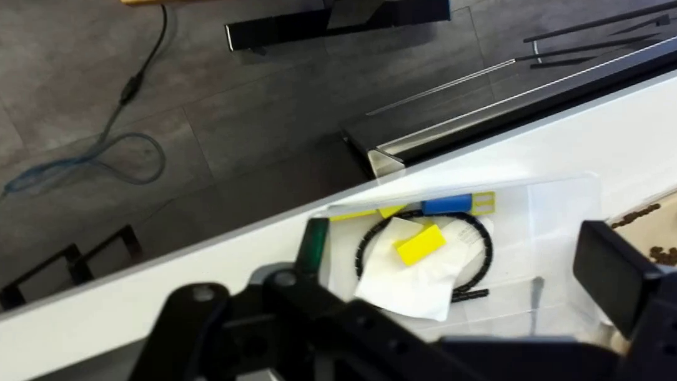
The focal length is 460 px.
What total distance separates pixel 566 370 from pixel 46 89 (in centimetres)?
161.9

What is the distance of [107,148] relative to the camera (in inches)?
56.63

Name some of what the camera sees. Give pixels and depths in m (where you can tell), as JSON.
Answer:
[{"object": "white paper sheet", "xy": [408, 282], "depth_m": 0.606}, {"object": "bean tray", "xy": [661, 230], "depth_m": 0.635}, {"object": "black ring", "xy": [488, 250]}, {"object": "yellow block", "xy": [422, 245], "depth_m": 0.582}, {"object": "clear plastic bin", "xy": [544, 231]}]

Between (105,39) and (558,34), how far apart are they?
1.301 metres

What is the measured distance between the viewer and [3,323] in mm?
641

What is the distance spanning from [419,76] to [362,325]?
1.409 m

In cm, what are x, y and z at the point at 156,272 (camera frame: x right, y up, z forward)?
(-24.0, -10.9, 62.2)

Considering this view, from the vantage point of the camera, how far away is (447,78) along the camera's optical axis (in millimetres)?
1427

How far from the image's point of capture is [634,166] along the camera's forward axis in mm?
614

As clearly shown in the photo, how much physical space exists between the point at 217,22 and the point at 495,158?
105.7cm

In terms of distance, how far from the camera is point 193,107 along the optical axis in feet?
4.665

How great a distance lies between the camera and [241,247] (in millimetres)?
615

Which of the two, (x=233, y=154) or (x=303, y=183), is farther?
(x=233, y=154)

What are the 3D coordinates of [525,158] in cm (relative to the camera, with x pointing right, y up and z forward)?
(25.2, 4.2, 60.3)

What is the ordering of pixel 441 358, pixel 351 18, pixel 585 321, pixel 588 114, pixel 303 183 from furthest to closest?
1. pixel 303 183
2. pixel 351 18
3. pixel 585 321
4. pixel 588 114
5. pixel 441 358

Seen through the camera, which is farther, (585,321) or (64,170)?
(64,170)

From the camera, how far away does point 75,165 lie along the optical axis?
144.5 centimetres

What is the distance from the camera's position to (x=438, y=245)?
1.913 feet
